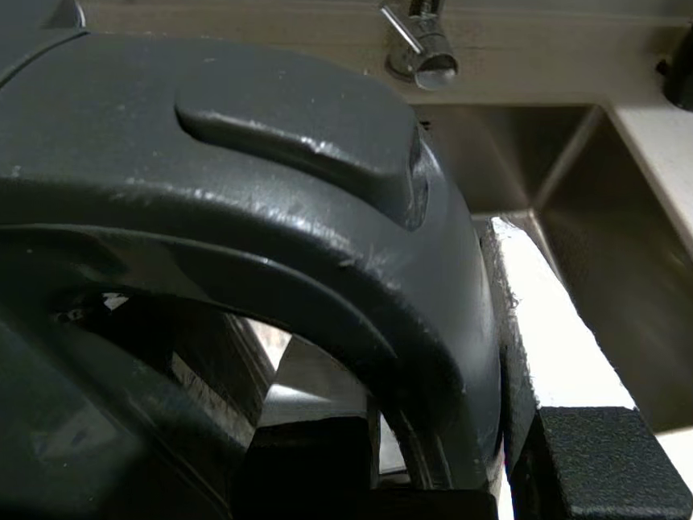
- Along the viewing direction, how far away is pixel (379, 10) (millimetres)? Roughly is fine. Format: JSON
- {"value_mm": 578}
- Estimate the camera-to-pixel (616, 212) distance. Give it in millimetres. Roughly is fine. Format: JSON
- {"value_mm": 622}
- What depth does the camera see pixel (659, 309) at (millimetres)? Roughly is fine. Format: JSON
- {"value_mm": 565}
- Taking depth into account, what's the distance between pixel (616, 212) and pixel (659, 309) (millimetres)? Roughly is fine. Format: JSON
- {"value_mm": 130}
